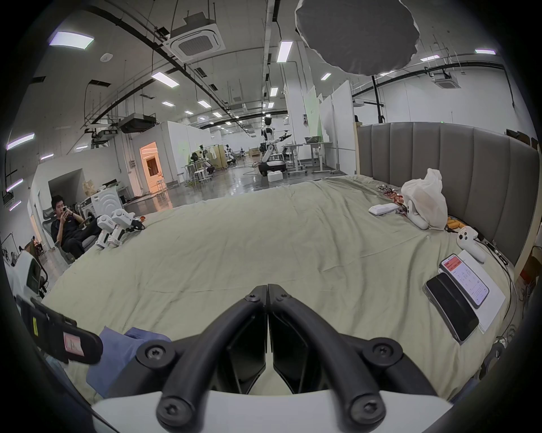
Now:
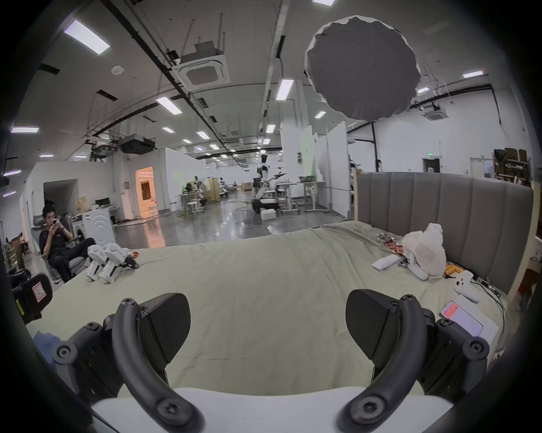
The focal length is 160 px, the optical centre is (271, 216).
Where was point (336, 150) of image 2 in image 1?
[341, 109]
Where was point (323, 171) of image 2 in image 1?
[330, 131]
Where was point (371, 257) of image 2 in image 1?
[368, 204]
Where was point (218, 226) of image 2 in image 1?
[227, 192]
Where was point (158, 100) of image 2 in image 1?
[153, 76]
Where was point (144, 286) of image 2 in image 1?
[148, 241]
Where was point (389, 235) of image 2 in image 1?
[390, 187]
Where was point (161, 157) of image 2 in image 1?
[164, 131]
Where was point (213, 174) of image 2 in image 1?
[218, 142]
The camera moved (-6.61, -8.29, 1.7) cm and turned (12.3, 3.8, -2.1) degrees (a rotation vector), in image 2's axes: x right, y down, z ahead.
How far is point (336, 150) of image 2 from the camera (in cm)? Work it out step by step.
Same point in image 1: (341, 109)
Lens distortion: too large to triangulate
Estimated depth ≈ 275.6 cm
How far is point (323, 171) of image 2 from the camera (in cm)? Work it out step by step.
Same point in image 1: (330, 131)
Lens distortion: too large to triangulate
Estimated depth ≈ 361.1 cm
